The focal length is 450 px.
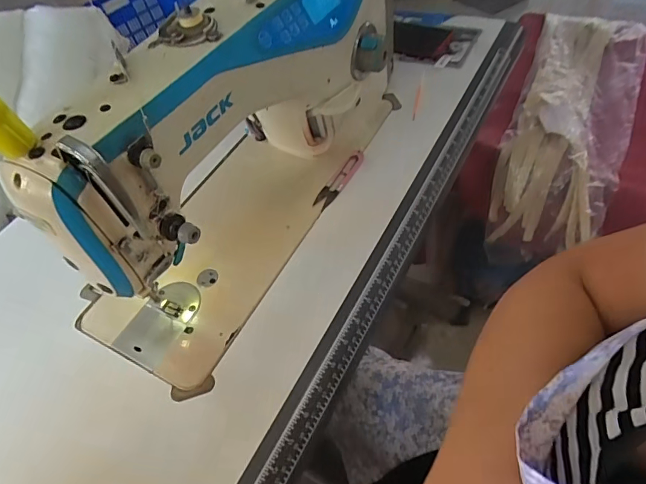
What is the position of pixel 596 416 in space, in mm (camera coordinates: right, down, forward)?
(139, 89, 228)

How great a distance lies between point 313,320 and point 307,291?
0.035m

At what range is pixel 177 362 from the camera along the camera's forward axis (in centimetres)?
45.2

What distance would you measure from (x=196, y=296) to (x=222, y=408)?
135 mm

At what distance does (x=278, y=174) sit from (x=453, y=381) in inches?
13.58

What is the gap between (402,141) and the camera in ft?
2.019

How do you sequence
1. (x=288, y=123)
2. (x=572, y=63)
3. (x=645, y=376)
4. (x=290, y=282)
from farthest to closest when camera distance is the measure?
(x=572, y=63) → (x=288, y=123) → (x=290, y=282) → (x=645, y=376)

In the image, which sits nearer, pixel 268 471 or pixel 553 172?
pixel 268 471

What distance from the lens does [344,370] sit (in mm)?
434

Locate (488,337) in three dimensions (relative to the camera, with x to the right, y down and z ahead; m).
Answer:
(0.116, 0.067, 0.316)

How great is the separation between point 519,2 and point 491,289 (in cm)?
122.8

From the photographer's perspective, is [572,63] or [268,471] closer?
[268,471]

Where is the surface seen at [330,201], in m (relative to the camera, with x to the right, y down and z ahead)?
(0.009, -0.050, 0.551)

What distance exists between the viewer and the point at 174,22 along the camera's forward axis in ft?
1.362

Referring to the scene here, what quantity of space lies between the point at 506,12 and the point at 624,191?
1.211 m

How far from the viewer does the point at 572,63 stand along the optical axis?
876 mm

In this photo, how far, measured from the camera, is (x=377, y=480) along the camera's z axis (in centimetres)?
60.5

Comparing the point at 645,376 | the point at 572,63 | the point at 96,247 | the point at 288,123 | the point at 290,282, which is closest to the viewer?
the point at 645,376

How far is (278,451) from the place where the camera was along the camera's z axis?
1.269 feet

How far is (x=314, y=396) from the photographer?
0.413 meters

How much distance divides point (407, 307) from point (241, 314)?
30.67 inches

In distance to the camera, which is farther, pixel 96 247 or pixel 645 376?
pixel 96 247

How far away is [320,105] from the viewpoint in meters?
0.515
